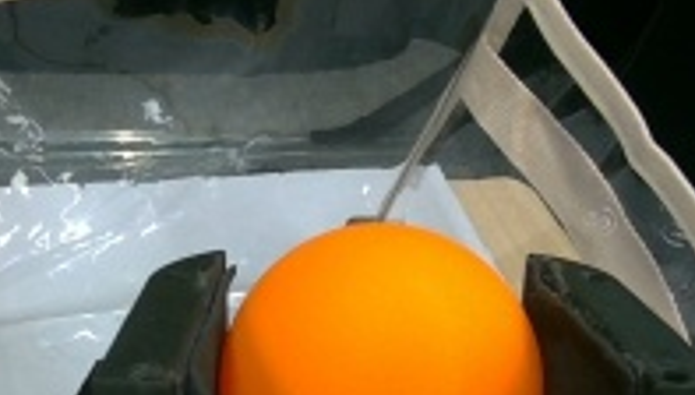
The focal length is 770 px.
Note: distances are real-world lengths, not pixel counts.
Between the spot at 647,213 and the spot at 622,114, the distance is 3.3 centimeters.
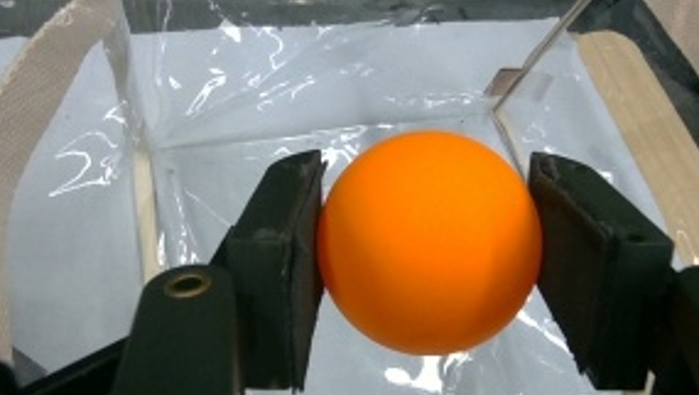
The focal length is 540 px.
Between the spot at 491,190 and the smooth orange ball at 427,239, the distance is 1.4 centimeters.
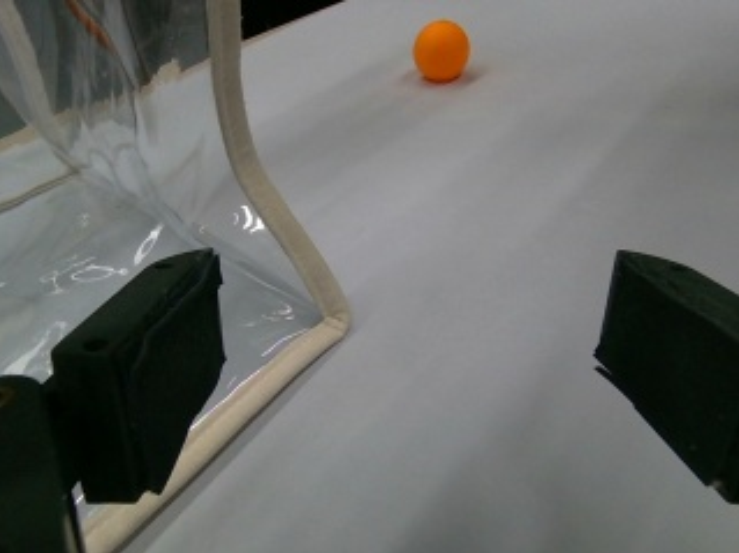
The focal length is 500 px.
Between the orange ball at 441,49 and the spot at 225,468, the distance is 30.4 centimeters.
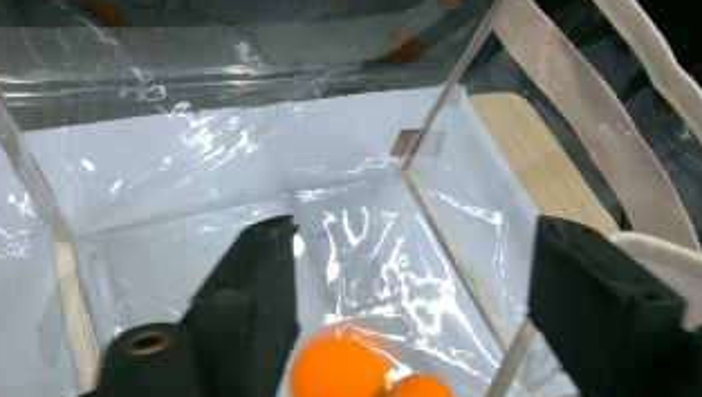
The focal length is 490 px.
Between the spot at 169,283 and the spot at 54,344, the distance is 6.5 centimeters.
